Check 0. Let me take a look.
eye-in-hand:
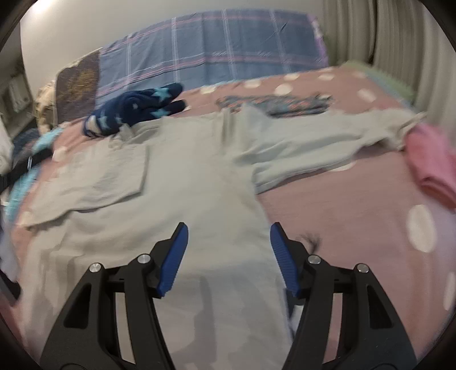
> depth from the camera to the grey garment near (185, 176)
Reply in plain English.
Maybe 23.4cm.
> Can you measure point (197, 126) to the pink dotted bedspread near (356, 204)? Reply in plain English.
Around 28.9cm.
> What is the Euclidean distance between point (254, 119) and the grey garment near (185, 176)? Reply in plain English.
~14.1cm
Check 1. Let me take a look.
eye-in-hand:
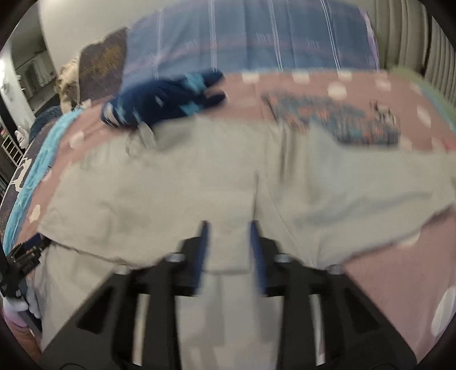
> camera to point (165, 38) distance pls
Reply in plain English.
66.3cm from the camera.
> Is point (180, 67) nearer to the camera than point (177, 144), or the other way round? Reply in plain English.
The closer one is point (177, 144).
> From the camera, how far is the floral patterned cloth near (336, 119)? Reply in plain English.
Estimated at 20.9cm.
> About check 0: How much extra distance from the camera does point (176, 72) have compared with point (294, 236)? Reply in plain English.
62.2cm.
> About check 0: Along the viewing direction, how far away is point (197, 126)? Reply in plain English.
Maybe 31.7cm.
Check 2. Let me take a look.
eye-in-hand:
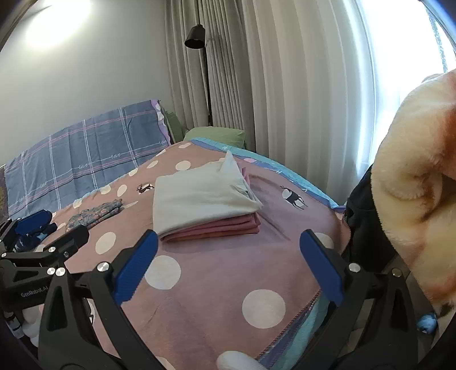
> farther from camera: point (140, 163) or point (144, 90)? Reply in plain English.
Farther: point (144, 90)
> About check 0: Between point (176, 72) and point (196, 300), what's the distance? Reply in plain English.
About 98.1cm, straight-line.
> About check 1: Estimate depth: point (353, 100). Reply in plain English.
Depth: 38.0cm.
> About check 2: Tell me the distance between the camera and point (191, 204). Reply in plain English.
Looks like 35.6cm.
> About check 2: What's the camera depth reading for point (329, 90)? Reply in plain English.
The depth is 65.4cm.
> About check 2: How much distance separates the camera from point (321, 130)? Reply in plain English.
78.8cm, roughly.
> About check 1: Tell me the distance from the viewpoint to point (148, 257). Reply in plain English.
Estimated at 15.9cm.
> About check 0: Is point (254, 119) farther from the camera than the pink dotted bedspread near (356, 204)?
yes
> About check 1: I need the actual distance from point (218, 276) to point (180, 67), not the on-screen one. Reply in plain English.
Close to 87.8cm.
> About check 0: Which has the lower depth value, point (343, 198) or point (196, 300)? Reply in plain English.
point (196, 300)
